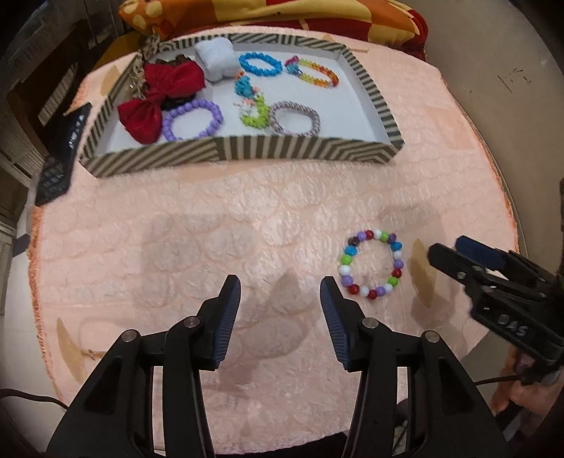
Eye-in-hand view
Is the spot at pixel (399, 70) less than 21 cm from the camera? no
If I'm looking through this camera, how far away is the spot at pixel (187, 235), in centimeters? 16.7 cm
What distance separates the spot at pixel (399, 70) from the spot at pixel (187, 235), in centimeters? 47.4 cm
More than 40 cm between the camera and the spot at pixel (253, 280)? no
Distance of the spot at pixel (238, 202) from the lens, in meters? 0.181 m
